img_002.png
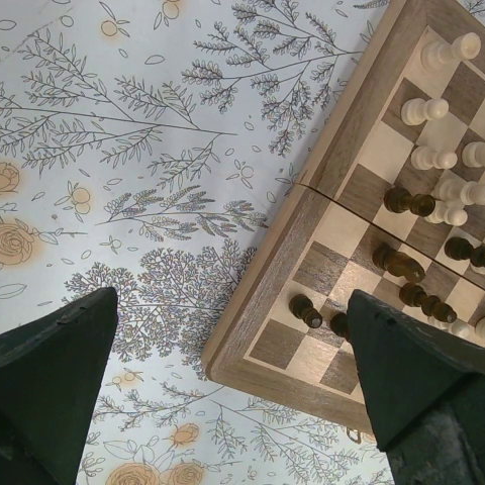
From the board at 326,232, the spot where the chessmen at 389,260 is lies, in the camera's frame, 0.042 metres to the right, 0.019 metres down and 0.003 metres forward.
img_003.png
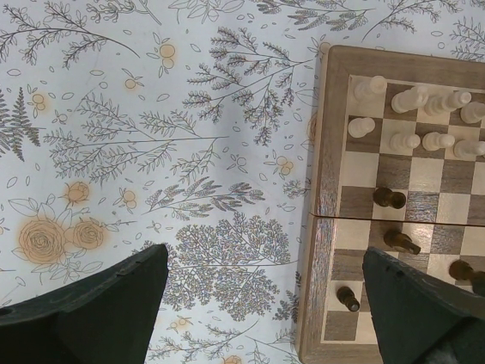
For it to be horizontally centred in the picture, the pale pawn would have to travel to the left.
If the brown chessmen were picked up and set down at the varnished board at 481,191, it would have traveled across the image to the right.
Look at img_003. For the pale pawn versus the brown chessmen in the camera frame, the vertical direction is up.
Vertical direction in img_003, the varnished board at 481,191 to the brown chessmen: down.
